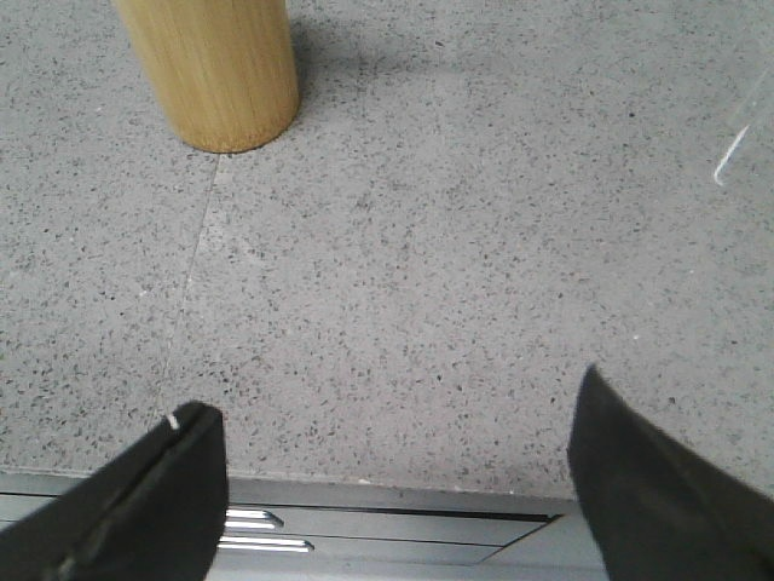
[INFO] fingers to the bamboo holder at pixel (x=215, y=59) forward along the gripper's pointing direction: 203 millimeters
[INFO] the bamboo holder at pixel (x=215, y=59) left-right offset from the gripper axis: left 84 millimeters
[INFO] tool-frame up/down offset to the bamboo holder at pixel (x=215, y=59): up 67 millimeters
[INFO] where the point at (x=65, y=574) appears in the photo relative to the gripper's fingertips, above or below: below
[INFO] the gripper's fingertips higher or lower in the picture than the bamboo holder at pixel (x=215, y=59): lower
